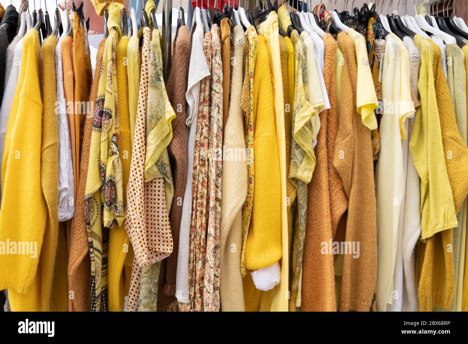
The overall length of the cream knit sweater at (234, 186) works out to 0.655m.
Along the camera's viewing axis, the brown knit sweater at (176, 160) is 0.866m out.
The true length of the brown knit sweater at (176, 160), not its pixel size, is 0.641m.
